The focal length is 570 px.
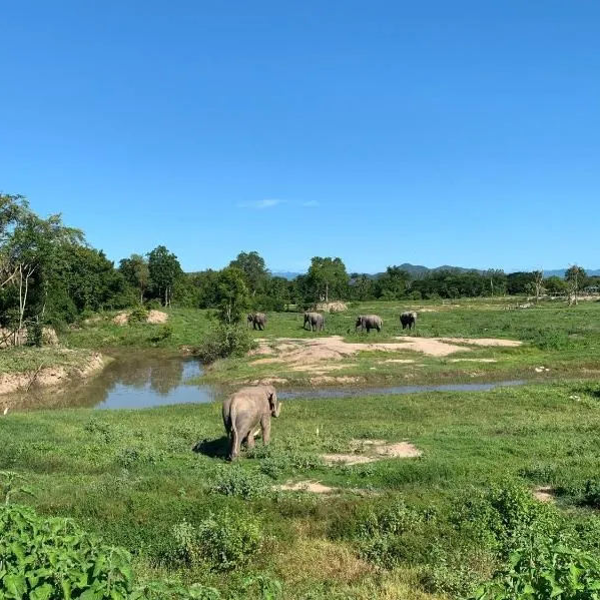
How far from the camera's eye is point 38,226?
1503 inches

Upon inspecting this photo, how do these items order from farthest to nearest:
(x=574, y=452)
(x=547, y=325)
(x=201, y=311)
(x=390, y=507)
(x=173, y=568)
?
(x=201, y=311)
(x=547, y=325)
(x=574, y=452)
(x=390, y=507)
(x=173, y=568)

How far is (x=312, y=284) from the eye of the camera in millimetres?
74691

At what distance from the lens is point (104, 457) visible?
15155mm

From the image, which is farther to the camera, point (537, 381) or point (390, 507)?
point (537, 381)

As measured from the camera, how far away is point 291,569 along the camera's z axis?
868 centimetres

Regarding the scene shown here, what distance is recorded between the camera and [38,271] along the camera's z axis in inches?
1590

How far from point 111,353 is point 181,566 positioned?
37743mm

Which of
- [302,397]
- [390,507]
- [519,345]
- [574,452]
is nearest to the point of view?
[390,507]

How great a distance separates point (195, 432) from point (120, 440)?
231 centimetres

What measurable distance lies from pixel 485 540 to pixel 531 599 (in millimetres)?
5038

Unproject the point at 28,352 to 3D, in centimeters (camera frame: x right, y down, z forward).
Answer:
(-1630, 314, 3436)

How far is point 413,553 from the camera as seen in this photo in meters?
9.15

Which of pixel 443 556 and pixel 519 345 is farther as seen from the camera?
pixel 519 345

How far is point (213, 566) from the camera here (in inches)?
349

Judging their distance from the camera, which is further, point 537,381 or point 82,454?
point 537,381

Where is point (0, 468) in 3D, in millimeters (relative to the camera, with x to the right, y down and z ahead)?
(-7282, 4094, 13903)

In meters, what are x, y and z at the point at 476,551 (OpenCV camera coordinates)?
(2.80, 3.99, 9.08)

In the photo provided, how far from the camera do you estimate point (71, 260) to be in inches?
2295

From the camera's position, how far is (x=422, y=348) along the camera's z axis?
36.5 metres

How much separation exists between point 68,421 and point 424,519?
1437 centimetres

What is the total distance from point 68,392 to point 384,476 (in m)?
22.7

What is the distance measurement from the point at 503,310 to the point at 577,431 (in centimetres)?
5101
